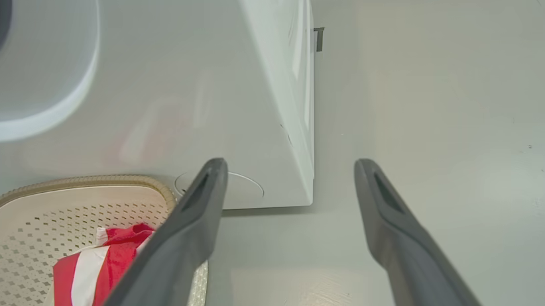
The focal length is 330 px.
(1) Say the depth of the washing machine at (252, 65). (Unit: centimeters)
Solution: Close to 25.0 cm.
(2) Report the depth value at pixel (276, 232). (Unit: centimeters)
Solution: It's 45.3 cm away.
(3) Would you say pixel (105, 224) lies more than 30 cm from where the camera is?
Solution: Yes
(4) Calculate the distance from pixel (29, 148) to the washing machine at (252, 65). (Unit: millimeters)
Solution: About 272 mm.
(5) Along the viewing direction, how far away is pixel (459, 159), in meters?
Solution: It's roughly 0.456 m from the lens.
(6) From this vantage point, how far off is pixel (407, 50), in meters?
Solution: 0.621 m or so.
